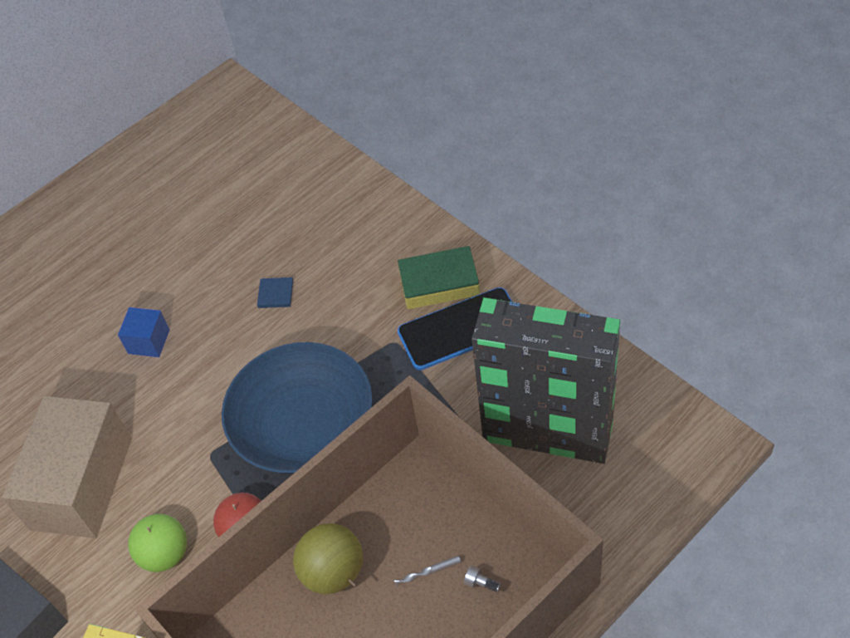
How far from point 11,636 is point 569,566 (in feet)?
2.037

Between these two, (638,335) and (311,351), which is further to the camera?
(638,335)

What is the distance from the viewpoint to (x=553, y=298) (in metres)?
1.560

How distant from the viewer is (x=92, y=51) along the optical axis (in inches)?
66.84

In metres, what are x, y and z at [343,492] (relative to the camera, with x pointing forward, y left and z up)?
(1.394, 0.098, -0.207)

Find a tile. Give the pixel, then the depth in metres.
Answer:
(275,292), 1.601 metres

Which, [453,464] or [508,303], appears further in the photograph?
[453,464]

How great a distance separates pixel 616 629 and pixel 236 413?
0.943 meters

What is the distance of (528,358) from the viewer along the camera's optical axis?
1.263m

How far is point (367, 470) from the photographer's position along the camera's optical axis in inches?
55.38

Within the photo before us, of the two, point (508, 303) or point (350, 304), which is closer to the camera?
point (508, 303)

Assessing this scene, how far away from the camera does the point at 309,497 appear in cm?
134.0

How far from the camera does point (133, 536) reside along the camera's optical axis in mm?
1351

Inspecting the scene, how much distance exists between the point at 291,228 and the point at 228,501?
46.8 cm

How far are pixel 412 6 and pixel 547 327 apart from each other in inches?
80.29

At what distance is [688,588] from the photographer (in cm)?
210.6

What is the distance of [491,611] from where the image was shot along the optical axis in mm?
1312

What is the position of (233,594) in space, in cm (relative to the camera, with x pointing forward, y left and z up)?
(134.5, 22.1, -31.8)
